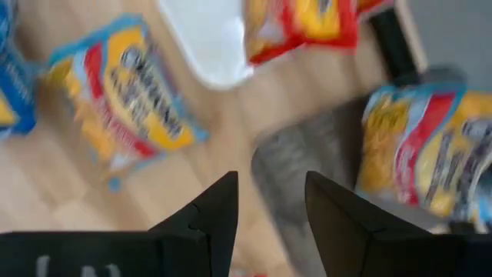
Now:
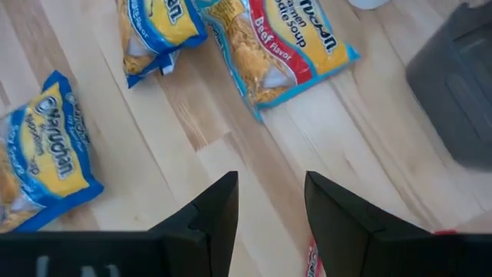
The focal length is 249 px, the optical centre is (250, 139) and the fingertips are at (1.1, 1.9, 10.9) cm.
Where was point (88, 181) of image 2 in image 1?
out of view
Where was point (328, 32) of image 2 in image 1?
[174, 117]
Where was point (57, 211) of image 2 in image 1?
out of view
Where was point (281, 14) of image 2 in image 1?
[124, 103]
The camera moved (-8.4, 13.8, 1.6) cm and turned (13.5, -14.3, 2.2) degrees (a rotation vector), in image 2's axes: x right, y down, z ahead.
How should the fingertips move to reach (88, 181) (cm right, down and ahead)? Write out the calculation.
In image 1: out of view, so can't triangulate
Depth by eye ≈ 24.3 cm
Right of the camera ≈ -16.1 cm
Down from the camera ≈ 4.1 cm
From the fingertips = (right, down, depth) - fingertips = (-16.1, 4.1, 24.3) - (1.1, 1.9, 10.9) = (-17.2, 2.2, 13.4) cm
Between the fingers? no
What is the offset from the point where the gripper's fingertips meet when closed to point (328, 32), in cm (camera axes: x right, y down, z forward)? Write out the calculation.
In image 1: (174, 117)
Lens distortion: small
With the camera's turn undone = (174, 117) rotated by (-13.5, 14.3, -2.2) degrees = (239, 178)
Parallax in y = 178 - 32 = 146 px
Pixels from centre = 178 - 139 = 39 px
Depth = (focal length * move down - pixels from centre * move ahead) / parallax = (249 * 13.8 - 39 * 1.6) / 146 = (3436.2 - 62.4) / 146 = 3373.8 / 146 = 23.1 cm
Right of the camera = (x - centre x) * depth / focal length = (328 - 250) * 23.1 / 249 = 7.2 cm
Down from the camera = (y - centre y) * depth / focal length = (32 - 139) * 23.1 / 249 = -9.9 cm
From the fingertips = (right, down, depth) - fingertips = (7.2, -9.9, 23.1) - (1.1, 1.9, 10.9) = (6.1, -11.8, 12.2) cm
Between the fingers? no
